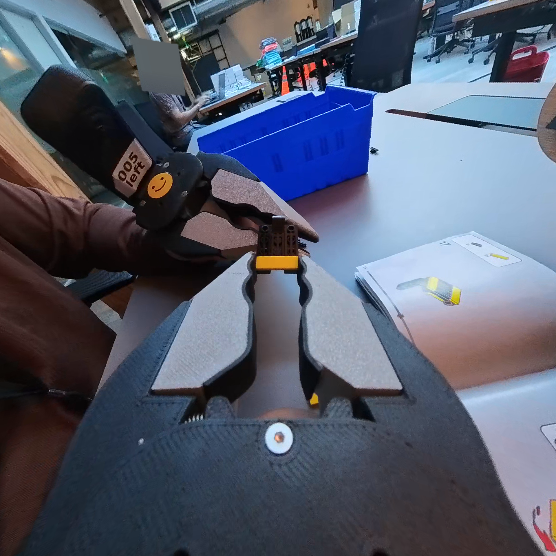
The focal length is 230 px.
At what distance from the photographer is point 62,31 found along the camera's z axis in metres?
3.681

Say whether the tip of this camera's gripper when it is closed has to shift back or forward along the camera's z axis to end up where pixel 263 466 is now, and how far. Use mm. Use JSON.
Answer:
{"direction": "back", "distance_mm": 107}

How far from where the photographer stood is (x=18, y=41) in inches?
113.41

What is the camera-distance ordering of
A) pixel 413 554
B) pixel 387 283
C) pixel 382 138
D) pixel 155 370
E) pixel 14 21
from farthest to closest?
pixel 14 21
pixel 382 138
pixel 387 283
pixel 155 370
pixel 413 554

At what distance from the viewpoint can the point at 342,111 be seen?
0.299 meters

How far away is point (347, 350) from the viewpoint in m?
0.075

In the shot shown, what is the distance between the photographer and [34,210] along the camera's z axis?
30.2 cm

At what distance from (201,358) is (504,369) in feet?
0.561

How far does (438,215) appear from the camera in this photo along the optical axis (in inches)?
10.00

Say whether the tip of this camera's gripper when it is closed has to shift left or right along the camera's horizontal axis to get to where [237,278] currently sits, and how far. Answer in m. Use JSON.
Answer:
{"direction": "left", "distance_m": 0.018}

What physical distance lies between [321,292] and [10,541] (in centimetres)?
32.7

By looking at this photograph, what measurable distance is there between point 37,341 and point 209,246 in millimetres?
240

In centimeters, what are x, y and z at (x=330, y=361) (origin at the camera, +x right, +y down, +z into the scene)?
(1.6, 2.5, 7.1)

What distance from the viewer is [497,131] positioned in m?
0.340

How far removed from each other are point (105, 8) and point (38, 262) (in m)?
7.650

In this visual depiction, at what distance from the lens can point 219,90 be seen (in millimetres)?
2678

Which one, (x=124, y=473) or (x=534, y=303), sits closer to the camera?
(x=124, y=473)

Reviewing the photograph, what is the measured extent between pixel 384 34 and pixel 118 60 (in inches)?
253.37

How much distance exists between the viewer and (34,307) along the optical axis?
0.865ft

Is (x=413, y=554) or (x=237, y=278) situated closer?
(x=413, y=554)

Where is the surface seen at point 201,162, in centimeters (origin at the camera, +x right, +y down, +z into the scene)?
(-6.5, -9.9, 20.1)

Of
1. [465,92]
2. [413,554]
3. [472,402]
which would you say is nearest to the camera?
[413,554]

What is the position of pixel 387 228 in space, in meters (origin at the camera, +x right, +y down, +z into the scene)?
(0.124, -0.056, 0.265)

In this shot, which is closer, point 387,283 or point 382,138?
point 387,283

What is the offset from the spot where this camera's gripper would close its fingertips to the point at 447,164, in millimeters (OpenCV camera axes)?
(233, -142, 167)

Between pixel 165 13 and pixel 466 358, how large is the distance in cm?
776.0

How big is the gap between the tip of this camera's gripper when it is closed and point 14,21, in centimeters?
524.6
